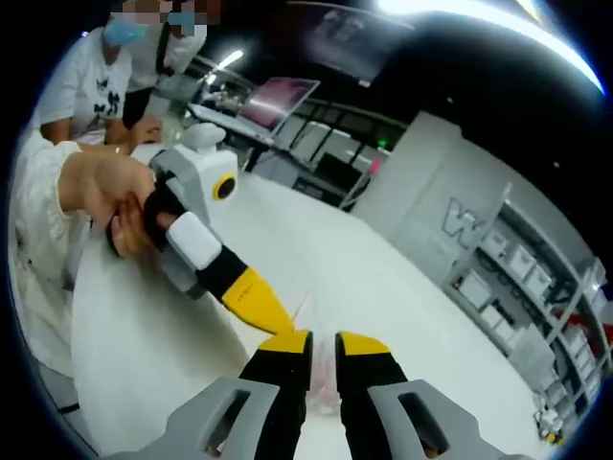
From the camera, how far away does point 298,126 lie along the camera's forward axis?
16.078ft

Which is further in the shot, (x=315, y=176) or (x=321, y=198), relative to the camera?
(x=321, y=198)

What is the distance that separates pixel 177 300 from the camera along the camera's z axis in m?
0.14

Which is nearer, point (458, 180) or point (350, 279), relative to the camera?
point (350, 279)

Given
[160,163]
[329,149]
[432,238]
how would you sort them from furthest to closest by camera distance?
1. [329,149]
2. [432,238]
3. [160,163]

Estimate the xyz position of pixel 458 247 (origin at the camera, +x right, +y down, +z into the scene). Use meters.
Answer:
(1.821, 0.134, 2.220)

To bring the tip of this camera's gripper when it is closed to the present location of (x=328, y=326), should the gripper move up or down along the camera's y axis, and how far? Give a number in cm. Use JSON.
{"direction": "down", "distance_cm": 5.6}

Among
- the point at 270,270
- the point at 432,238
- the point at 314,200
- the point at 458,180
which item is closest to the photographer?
the point at 270,270

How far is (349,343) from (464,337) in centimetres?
67.7

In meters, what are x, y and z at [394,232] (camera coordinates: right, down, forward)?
(1.016, -0.070, 2.641)

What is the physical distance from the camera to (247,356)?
14.1 centimetres

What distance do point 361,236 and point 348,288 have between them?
50.7 cm

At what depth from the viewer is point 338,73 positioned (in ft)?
1.62

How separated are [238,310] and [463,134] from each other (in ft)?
11.15

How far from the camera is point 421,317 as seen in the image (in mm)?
438

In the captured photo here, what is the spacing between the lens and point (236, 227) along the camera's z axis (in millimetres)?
312

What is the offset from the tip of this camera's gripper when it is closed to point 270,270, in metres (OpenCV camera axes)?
(-0.078, -0.010, 0.143)

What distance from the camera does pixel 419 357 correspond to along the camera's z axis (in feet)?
0.89

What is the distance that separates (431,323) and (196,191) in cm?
55.8

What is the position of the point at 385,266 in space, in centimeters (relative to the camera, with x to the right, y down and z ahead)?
(21.7, 9.7, 64.0)

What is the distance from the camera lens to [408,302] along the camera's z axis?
47.8cm

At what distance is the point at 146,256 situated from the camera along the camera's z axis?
14.8cm

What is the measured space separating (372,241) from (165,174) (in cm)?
83.0

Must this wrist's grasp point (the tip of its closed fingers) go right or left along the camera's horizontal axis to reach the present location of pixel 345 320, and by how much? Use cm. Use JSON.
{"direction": "right", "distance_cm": 2.5}

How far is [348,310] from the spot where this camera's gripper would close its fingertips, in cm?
17.9

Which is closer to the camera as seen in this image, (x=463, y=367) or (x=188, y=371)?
(x=188, y=371)

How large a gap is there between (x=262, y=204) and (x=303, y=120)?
5.35 metres
